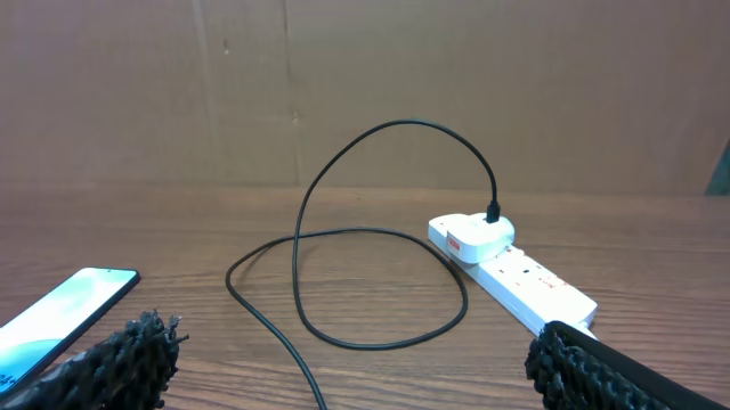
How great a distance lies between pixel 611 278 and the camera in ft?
1.31

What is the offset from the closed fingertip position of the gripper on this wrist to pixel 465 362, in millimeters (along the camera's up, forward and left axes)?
(-98, 212, -87)

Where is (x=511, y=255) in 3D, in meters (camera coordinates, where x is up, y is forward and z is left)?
(-0.056, 0.397, -0.161)

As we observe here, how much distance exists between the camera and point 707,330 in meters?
0.33

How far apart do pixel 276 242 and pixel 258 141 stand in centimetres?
22.4

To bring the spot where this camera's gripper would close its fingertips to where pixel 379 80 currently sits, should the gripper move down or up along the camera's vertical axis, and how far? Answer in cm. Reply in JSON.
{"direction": "up", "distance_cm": 22.4}

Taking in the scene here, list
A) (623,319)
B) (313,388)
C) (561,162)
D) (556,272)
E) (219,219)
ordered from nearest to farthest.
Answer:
(313,388) → (623,319) → (556,272) → (219,219) → (561,162)

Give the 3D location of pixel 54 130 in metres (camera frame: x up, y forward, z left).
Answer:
(0.131, 0.655, 0.550)

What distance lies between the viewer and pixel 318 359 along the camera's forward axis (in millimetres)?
312

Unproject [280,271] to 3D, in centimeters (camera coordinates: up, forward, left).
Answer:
(-7.8, 42.6, 9.4)

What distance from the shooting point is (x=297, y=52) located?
56.2cm

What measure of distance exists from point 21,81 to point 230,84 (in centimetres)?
37.0

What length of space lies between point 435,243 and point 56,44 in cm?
67.2

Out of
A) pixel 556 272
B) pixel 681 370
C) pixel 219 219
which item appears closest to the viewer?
pixel 681 370

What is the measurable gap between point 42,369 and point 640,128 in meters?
0.78

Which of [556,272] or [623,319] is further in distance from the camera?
[556,272]

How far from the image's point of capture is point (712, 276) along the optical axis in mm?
401

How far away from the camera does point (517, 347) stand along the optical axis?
319mm

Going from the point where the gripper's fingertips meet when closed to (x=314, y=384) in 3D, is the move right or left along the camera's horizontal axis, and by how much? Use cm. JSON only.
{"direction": "left", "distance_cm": 3.4}

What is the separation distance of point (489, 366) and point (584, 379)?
0.25 metres

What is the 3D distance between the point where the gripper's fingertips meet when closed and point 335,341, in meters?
0.25

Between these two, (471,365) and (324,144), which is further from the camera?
(324,144)

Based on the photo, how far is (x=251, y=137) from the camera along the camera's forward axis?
62.5 centimetres

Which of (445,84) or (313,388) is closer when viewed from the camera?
(313,388)

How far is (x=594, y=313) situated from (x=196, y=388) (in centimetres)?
34.2

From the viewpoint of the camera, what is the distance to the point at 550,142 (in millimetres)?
579

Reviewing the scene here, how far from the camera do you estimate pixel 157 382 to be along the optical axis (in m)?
0.09
